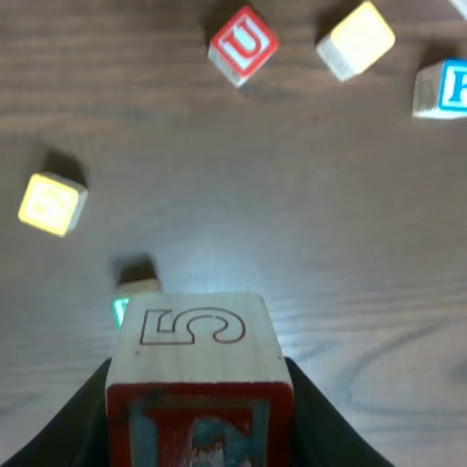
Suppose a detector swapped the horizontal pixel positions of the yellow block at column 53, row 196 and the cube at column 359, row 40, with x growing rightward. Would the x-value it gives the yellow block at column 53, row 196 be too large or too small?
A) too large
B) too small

A

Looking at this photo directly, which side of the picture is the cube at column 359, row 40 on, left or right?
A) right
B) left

A

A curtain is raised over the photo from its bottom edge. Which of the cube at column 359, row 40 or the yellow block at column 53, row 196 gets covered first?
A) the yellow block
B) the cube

A

